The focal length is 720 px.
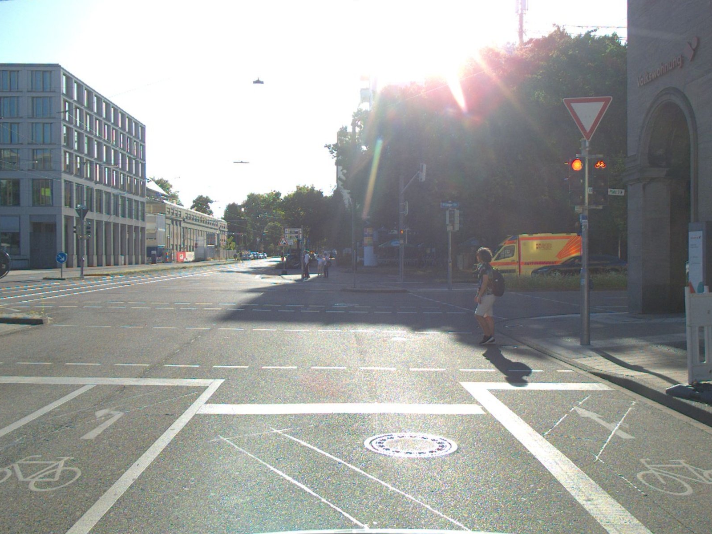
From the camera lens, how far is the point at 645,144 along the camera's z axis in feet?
57.8

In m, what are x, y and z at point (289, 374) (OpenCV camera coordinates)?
(-0.91, 1.39, 9.76)

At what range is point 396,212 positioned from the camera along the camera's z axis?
161ft

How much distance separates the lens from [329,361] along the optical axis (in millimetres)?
10927

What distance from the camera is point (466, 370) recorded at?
1008 centimetres

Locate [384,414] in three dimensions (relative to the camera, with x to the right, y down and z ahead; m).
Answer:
(0.28, 1.40, 7.13)

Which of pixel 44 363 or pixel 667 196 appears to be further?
pixel 667 196

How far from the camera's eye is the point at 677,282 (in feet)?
58.9

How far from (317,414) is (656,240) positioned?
43.7 ft

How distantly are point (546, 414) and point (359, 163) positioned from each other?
156ft

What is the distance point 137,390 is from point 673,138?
47.2ft

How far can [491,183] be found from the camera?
4597 centimetres

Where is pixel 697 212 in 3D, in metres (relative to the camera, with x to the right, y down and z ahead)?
(7.15, -1.10, 15.05)

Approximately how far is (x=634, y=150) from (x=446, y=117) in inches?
1274

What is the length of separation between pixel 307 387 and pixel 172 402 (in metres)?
1.73

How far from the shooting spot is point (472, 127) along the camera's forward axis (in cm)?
4699

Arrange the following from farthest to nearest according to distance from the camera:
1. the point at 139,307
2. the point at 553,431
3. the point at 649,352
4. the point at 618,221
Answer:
the point at 618,221
the point at 139,307
the point at 649,352
the point at 553,431

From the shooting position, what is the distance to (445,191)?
4741 centimetres

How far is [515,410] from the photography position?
24.5ft

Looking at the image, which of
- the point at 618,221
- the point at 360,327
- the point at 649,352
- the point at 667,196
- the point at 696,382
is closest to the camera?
the point at 696,382

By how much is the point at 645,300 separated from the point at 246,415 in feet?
44.0

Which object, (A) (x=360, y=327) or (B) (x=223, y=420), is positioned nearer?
(B) (x=223, y=420)

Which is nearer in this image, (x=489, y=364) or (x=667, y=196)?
(x=489, y=364)
